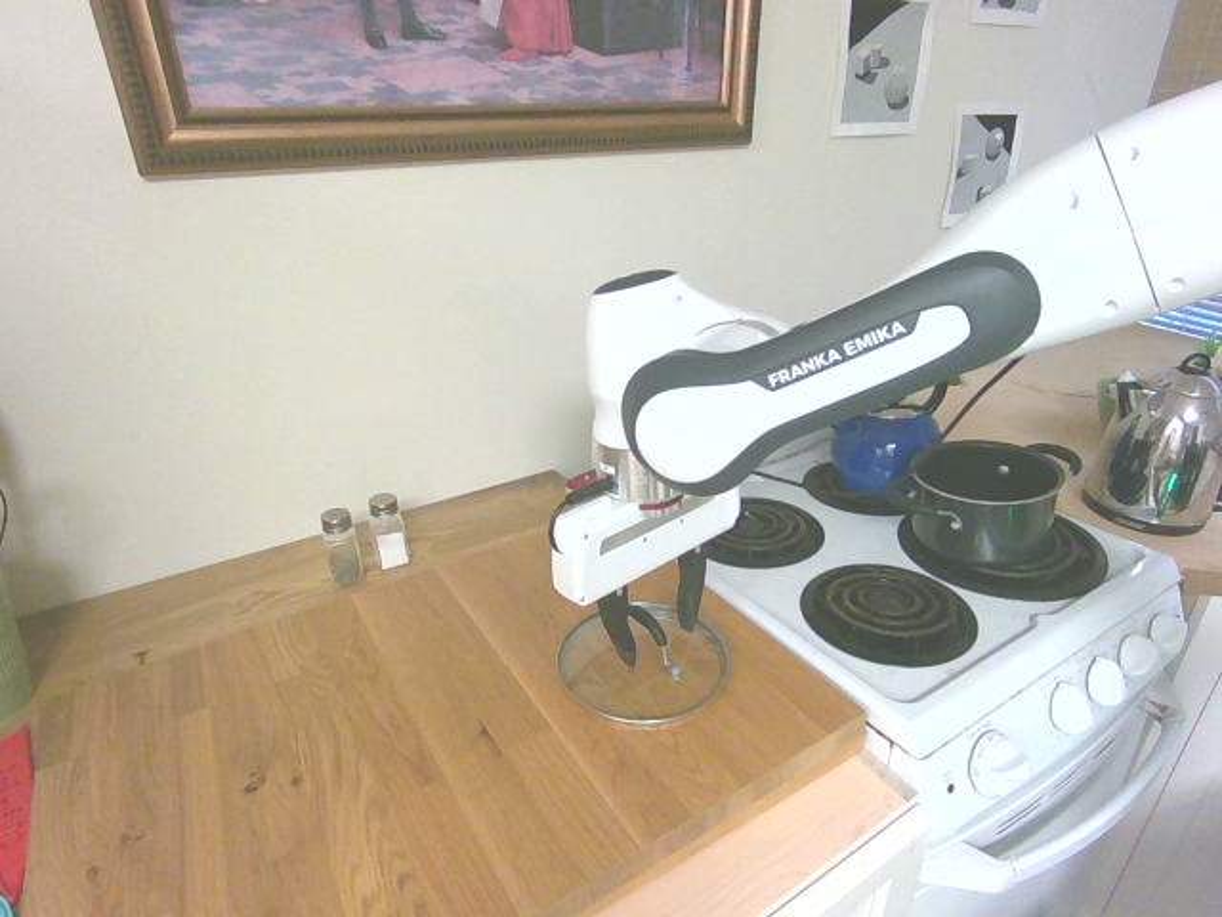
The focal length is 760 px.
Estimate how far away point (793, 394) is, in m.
0.456
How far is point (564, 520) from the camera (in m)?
0.612
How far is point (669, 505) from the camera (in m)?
0.646
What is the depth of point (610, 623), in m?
0.683
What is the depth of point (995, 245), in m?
0.412
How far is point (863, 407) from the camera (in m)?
0.448
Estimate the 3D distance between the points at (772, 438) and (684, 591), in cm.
30.6
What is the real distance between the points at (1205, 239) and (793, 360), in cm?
20.9
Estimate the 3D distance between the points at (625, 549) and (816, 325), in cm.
27.3
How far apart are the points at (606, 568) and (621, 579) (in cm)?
2.3
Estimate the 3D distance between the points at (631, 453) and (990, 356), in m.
0.276
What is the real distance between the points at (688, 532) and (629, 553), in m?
0.070
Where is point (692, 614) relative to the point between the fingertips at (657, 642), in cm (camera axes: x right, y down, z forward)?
3.4, -2.6, 0.9
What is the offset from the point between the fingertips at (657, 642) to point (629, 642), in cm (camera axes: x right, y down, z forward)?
-2.9, -1.1, -4.4
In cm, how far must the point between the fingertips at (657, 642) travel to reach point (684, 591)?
5.5
